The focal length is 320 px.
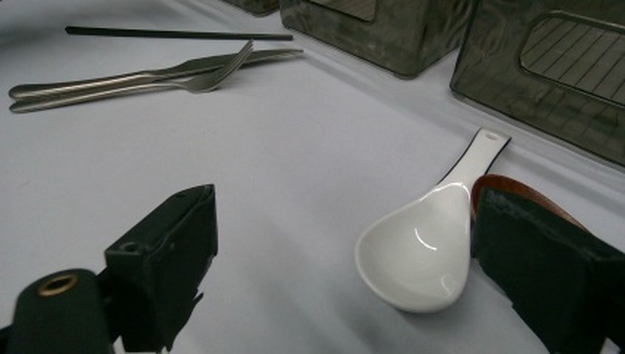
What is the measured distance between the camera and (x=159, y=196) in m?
0.176

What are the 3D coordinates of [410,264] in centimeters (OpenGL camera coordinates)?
(4.0, -3.6, -13.1)

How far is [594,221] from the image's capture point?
0.147 metres

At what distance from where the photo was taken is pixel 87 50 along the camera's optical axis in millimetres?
303

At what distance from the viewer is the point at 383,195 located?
0.540ft

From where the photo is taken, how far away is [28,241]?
163 millimetres

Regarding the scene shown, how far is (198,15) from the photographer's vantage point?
0.338 metres

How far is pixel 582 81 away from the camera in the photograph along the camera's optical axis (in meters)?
0.159

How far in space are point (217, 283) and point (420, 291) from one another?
0.085 metres

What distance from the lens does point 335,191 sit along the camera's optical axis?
0.554 ft

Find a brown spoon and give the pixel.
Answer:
(500,183)

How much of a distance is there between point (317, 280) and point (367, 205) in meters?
0.046

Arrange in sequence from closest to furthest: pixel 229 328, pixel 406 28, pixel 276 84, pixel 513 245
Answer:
pixel 513 245 < pixel 229 328 < pixel 406 28 < pixel 276 84

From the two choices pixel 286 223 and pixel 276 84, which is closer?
pixel 286 223

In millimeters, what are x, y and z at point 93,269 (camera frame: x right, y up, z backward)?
(-102, -43, -148)

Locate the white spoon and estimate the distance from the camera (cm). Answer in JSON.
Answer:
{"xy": [423, 247], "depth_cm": 13.6}

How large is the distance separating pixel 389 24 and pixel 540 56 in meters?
0.092

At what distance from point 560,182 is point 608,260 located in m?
0.129

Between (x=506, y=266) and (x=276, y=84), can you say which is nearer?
(x=506, y=266)
